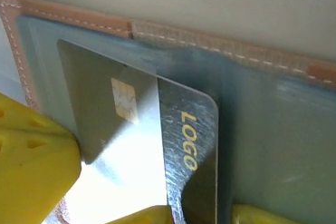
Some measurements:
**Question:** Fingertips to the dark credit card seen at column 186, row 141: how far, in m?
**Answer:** 0.026

